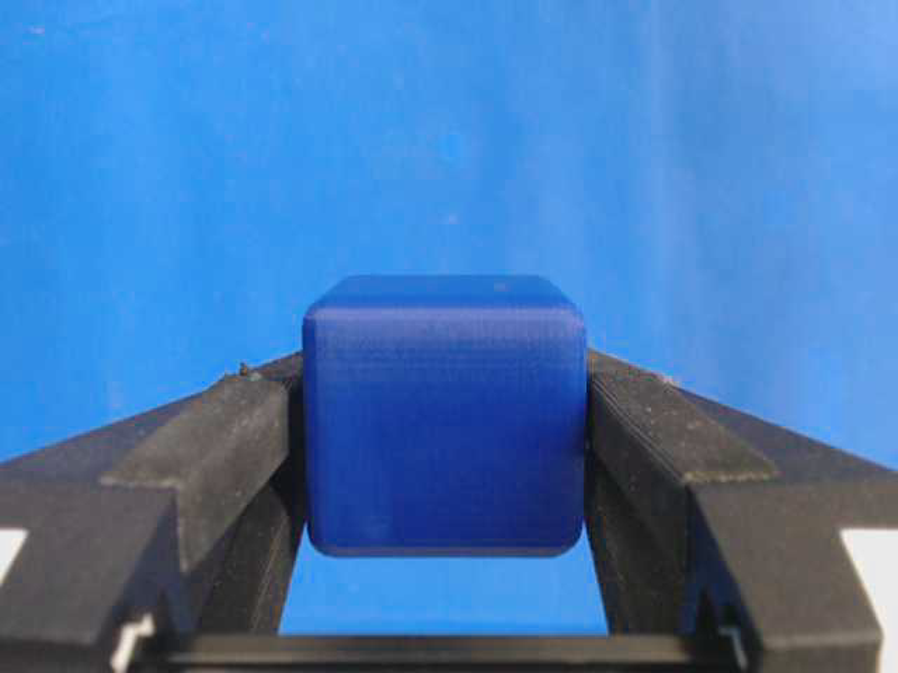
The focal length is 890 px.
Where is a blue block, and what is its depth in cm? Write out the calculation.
Pixel: (445, 412)
Edges: (305, 415), (585, 415)
Span in pixels = 585 - 305 = 280 px
Real span ~ 4.0 cm
Distance from the camera = focal length * real span / span in pixels = 890 * 4.0 / 280 = 12.7 cm
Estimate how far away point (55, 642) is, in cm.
8.6
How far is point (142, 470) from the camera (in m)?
0.098
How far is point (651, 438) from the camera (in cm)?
10.9
